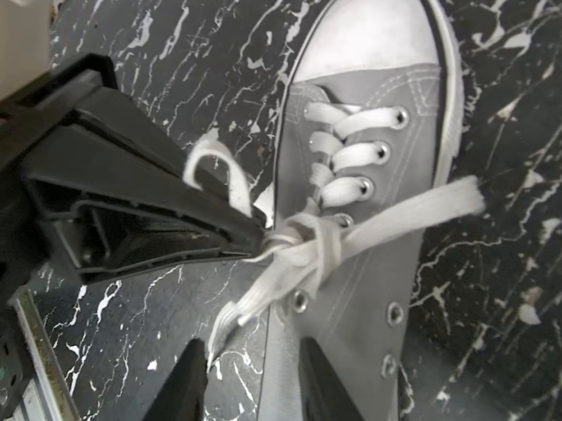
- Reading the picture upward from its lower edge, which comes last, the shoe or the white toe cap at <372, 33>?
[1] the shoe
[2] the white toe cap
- 2
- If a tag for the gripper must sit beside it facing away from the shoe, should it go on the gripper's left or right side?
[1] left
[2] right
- 1
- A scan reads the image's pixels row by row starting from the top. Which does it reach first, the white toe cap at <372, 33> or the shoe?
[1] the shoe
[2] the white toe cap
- 2
